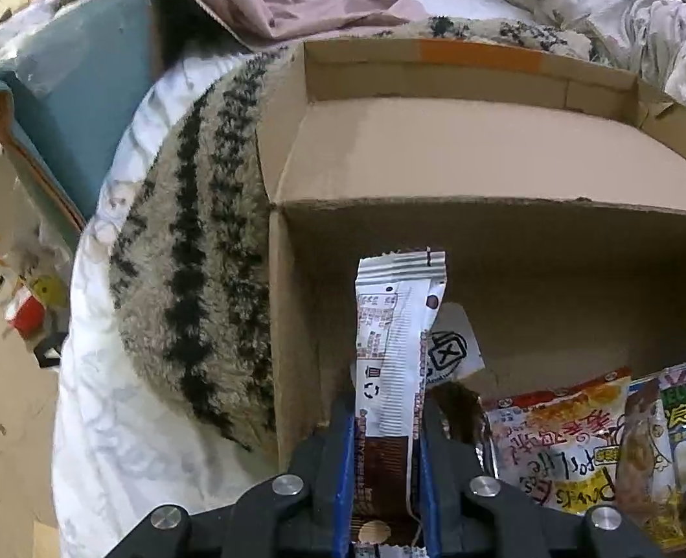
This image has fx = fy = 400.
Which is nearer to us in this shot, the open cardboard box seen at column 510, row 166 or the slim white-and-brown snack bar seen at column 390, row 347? The slim white-and-brown snack bar.
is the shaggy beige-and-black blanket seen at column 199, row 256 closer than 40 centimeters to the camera Yes.
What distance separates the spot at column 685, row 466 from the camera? 13.2 centimeters.
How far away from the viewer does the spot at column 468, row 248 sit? 19.0 centimeters.
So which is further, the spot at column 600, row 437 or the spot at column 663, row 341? The spot at column 663, row 341.
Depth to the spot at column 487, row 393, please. 21.5 centimeters.
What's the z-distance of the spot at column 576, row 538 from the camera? 5.6 centimeters.
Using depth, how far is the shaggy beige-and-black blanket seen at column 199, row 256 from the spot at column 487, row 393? 18.7 centimeters.
